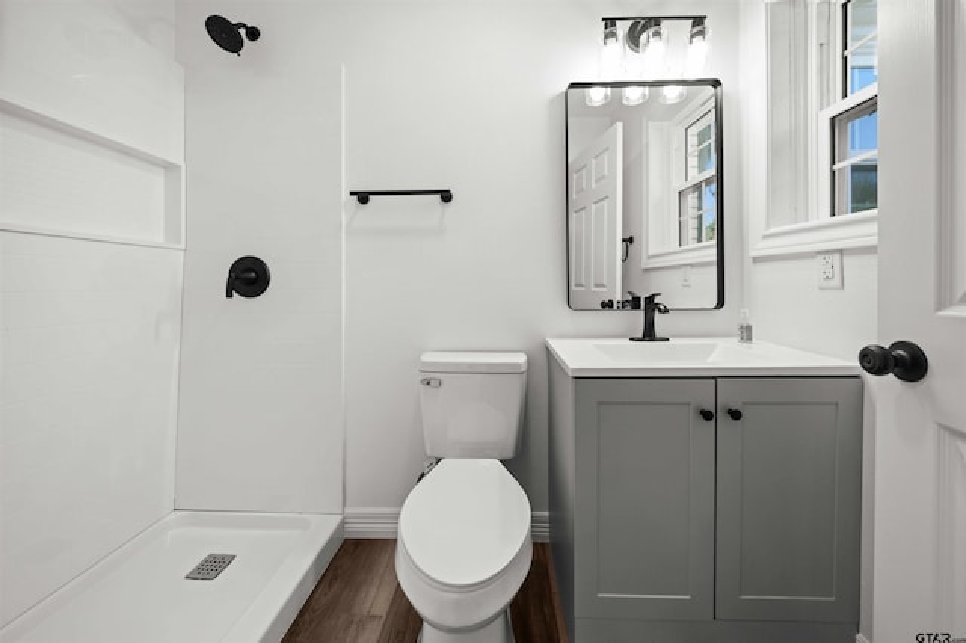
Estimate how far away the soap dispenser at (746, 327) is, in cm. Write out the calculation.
Edges: (744, 308), (746, 343)
Physical size ≈ 12.5 cm
Size in pixels = √((746 - 744)² + (343 - 308)²) = 35 px
Focal length ≈ 520 px
Depth = focal length · physical size / size in pixels = 520 · 12.5 / 35 = 185.7 cm
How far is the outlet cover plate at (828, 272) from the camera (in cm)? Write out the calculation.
Edges: (830, 251), (830, 289)
Physical size ≈ 11.0 cm
Size in pixels = 289 - 251 = 38 px
Depth = focal length · physical size / size in pixels = 520 · 11.0 / 38 = 150.5 cm
